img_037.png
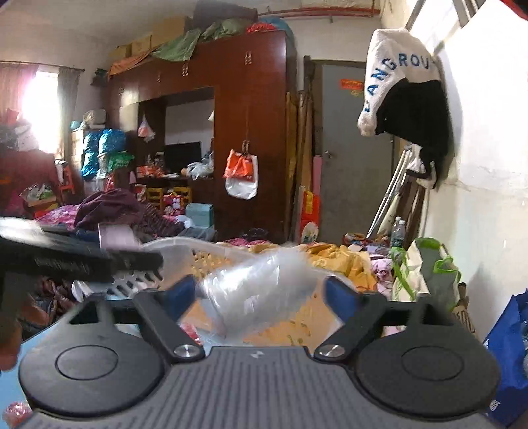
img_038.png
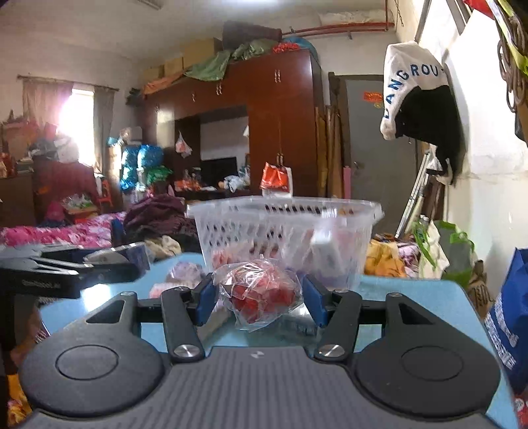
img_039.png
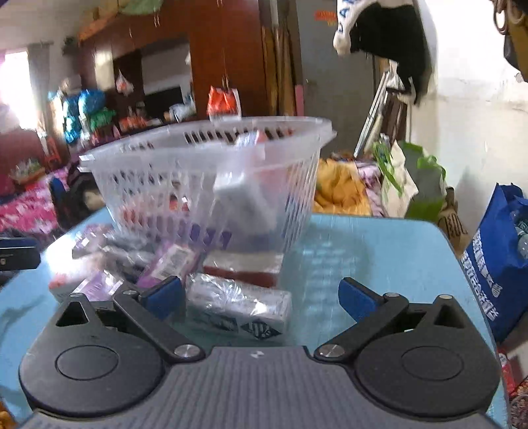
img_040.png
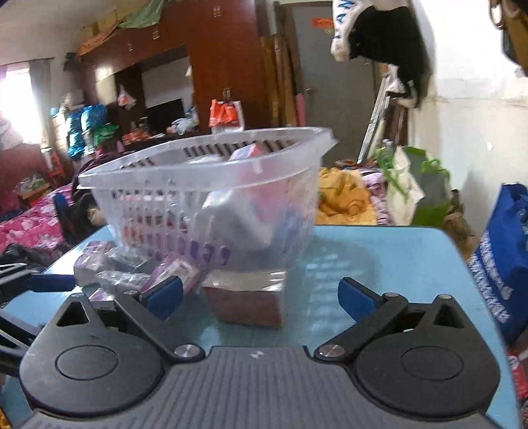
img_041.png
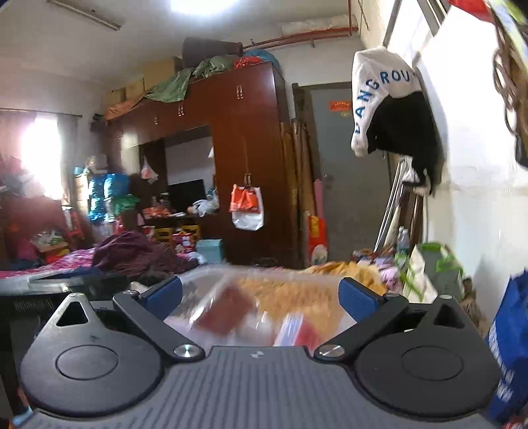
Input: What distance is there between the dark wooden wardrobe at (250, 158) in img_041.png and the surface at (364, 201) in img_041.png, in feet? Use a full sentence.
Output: Measured in 3D, the distance from the dark wooden wardrobe at (250, 158) in img_041.png to the surface at (364, 201) in img_041.png is 4.2 ft.
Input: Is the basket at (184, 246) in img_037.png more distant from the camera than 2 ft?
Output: No.
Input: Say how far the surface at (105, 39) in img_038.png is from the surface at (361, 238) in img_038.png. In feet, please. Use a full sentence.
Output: The distance separating the surface at (105, 39) in img_038.png and the surface at (361, 238) in img_038.png is roughly 13.9 ft.
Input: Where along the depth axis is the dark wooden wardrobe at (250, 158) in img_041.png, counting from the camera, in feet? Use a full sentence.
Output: The range from the camera to the dark wooden wardrobe at (250, 158) in img_041.png is 8.0 ft.
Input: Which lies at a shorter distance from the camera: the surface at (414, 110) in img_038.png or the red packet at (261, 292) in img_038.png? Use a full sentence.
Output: Of the red packet at (261, 292) in img_038.png and the surface at (414, 110) in img_038.png, the one nearer the lens is the red packet at (261, 292) in img_038.png.
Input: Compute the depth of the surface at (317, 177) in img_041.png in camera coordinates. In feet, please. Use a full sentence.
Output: The camera sees the surface at (317, 177) in img_041.png at a depth of 8.6 ft.
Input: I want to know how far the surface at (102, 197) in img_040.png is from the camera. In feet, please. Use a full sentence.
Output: The distance between the lens and the surface at (102, 197) in img_040.png is 0.8 ft.
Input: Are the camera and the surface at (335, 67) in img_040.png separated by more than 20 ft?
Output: No.
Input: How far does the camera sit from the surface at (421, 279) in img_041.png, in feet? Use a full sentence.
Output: The z-distance from the camera to the surface at (421, 279) in img_041.png is 2.0 ft.
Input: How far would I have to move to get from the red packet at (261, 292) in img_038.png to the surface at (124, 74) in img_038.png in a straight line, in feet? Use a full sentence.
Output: The segment joining the red packet at (261, 292) in img_038.png and the surface at (124, 74) in img_038.png has a length of 15.1 ft.
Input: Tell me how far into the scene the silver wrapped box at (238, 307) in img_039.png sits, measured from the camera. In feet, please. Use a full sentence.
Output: The estimated depth of the silver wrapped box at (238, 307) in img_039.png from the camera is 0.5 ft.
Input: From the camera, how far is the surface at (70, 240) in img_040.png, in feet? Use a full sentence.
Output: Measured from the camera, the surface at (70, 240) in img_040.png is 2.7 ft away.
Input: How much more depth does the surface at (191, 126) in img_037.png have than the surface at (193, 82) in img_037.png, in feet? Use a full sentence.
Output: The depth offset of the surface at (191, 126) in img_037.png relative to the surface at (193, 82) in img_037.png is 2.0 ft.
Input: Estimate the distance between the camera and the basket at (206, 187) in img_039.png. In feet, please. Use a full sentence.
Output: The range from the camera to the basket at (206, 187) in img_039.png is 0.6 ft.
